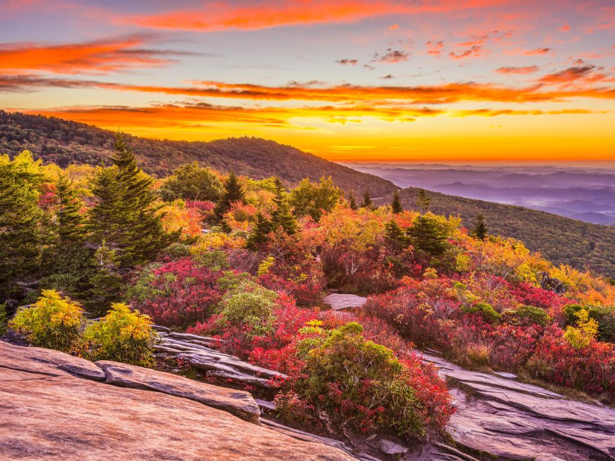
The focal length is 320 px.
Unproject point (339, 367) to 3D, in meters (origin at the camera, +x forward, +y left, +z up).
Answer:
(8.08, -0.80, -3.48)

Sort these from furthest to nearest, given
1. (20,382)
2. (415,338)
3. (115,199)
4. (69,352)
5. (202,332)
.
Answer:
(115,199) → (415,338) → (202,332) → (69,352) → (20,382)

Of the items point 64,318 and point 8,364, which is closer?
point 8,364

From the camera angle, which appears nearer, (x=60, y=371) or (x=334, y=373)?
(x=60, y=371)

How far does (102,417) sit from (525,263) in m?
25.5

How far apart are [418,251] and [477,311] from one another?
9.01 metres

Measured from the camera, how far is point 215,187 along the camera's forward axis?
148 feet

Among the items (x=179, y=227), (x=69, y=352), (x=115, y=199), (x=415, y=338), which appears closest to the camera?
(x=69, y=352)

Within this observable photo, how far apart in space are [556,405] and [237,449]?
34.1 feet

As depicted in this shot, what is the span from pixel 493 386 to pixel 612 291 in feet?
142

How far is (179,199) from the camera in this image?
36719 mm

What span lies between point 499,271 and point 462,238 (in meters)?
8.29

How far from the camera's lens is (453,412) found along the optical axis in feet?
26.2

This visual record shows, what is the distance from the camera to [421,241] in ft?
79.4

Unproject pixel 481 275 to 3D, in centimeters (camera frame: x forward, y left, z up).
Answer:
(2138, -1166, -300)

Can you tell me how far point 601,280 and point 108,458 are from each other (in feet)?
217

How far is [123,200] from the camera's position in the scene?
1845 cm

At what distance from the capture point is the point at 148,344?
8.69 metres

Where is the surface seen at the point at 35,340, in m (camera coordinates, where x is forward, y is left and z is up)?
(7.85, 6.70, -2.72)

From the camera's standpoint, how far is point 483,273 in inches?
832

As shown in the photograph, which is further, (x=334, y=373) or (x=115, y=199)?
(x=115, y=199)

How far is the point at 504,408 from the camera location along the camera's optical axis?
30.3ft

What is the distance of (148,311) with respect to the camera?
13.3 metres
